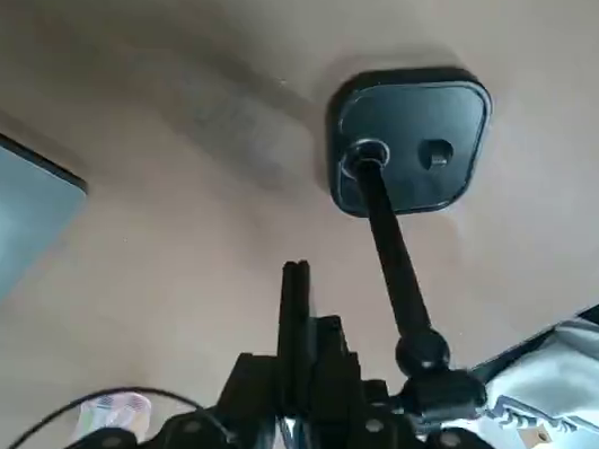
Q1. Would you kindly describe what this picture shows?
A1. A black gripper and a dark rod leading to a flat, rounded-square piece are seen against a plain beige surface, with a blue-grey flat object at the left edge and pale fabric at the lower right.

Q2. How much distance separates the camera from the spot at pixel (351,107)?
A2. 31.1cm

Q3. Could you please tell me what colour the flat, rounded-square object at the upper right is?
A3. Black

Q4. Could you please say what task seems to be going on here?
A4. It isn't clear from this photo what task is going on.

